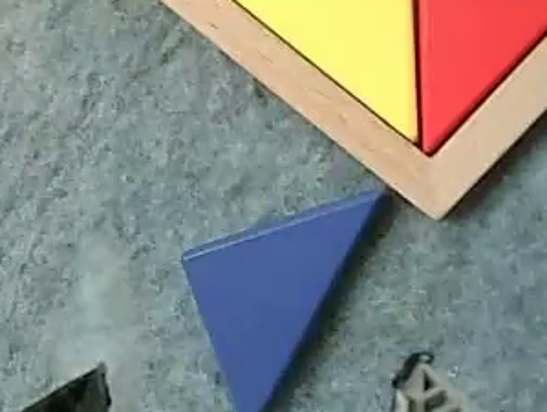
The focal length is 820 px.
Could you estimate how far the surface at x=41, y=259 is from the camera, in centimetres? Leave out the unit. 20.4
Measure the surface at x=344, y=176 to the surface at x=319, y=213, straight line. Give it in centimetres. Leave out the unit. 1.2
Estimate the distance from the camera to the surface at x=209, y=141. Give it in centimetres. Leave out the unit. 19.5
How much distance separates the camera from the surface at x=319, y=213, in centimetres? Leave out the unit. 18.7
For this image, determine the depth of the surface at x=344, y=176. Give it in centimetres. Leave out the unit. 19.3
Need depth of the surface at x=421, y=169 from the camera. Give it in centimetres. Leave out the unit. 18.2
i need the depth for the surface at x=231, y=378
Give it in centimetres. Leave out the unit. 19.3
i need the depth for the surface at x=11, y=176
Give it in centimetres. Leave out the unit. 20.1
